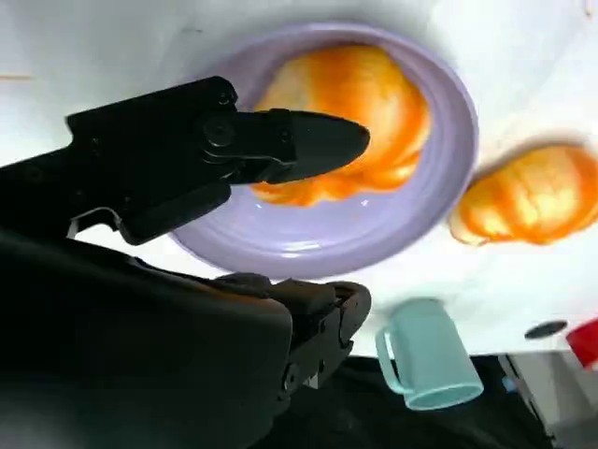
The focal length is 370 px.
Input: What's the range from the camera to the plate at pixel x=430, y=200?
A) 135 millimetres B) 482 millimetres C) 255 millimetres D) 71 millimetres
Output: C
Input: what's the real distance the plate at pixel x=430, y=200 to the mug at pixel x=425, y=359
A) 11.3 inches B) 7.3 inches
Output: B
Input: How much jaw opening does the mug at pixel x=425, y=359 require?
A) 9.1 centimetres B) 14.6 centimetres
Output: A
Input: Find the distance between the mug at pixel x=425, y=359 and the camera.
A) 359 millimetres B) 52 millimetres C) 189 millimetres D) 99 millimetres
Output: A
